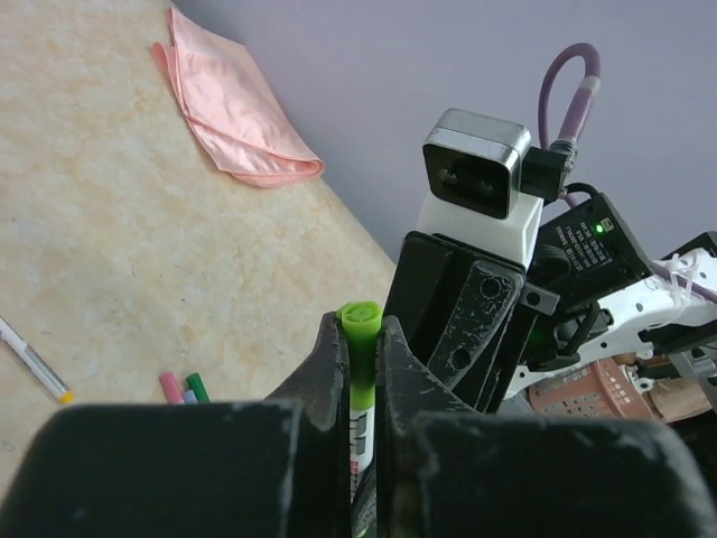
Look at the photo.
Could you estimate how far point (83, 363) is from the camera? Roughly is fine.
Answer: 38 cm
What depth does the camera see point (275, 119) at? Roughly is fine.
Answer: 77 cm
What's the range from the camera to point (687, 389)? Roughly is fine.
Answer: 133 cm
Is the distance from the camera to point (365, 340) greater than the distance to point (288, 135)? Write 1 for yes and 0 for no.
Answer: 0
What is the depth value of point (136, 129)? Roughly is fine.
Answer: 54 cm
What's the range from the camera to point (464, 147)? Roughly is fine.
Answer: 18 cm
